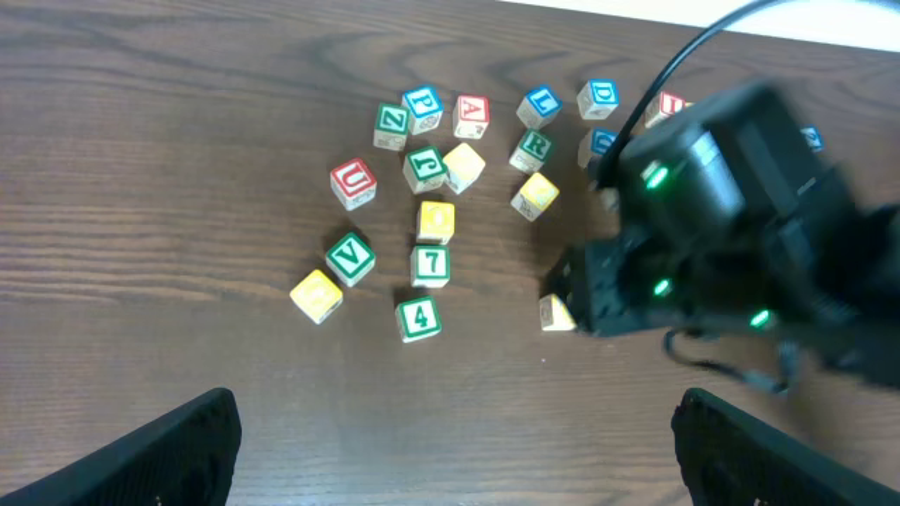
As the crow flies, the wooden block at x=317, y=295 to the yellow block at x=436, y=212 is five inches.
